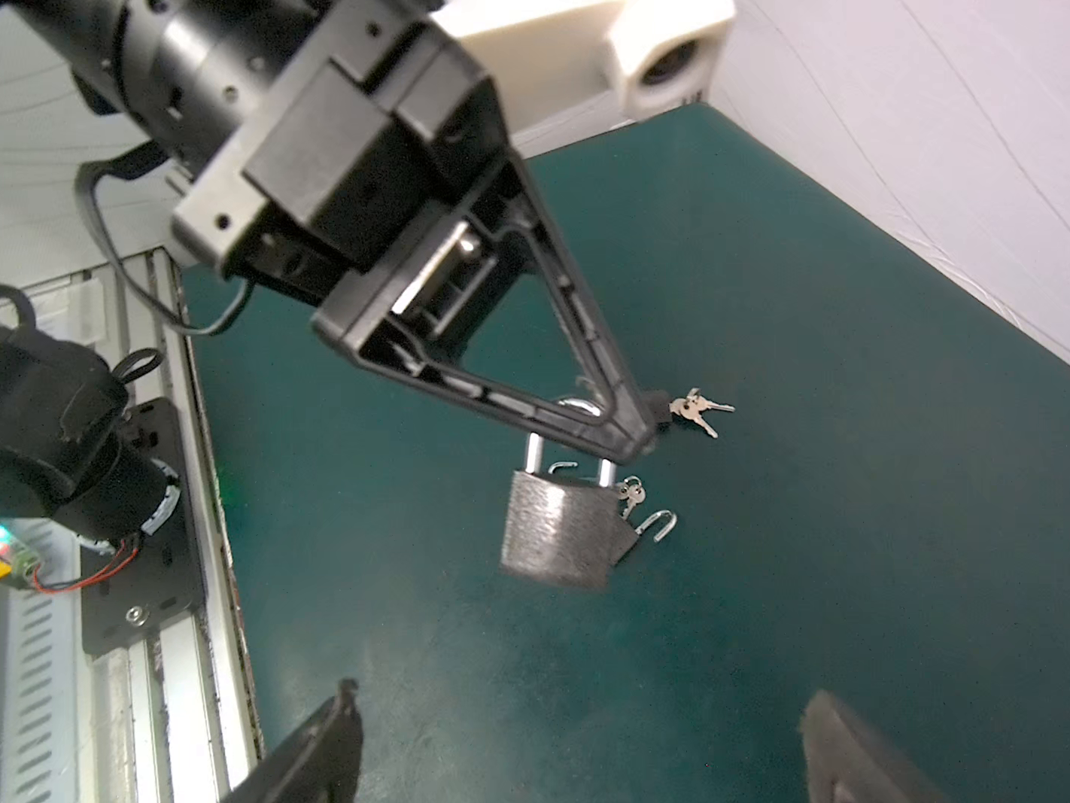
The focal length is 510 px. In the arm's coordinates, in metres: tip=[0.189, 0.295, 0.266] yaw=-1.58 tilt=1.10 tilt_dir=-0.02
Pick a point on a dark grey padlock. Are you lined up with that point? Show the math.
Dark grey padlock: pixel (558, 536)
Where the gripper would land if lowered straight down: (574, 799)
Offset right in the picture ≈ -0.005 m
Offset up in the picture ≈ 0.047 m
Picture right, in the arm's axes = (cos(yaw), sin(yaw)) = (cos(-1.58), sin(-1.58)) = (-0.009, -1.000)
Picture up, in the arm's axes = (-sin(yaw), cos(yaw)) = (1.000, -0.009)
Move = offset right × picture right + offset up × picture up = -0.005 × (-0.009, -1.000) + 0.047 × (1.000, -0.009) = (0.047, 0.005) m
Target = tip + move = (0.189, 0.295) + (0.047, 0.005) = (0.236, 0.300) m
Distance to move = √(0.047² + 0.005²) = 0.047 m
Lined up (within 0.02 m)? 0.047 ≥ 0.02, so no
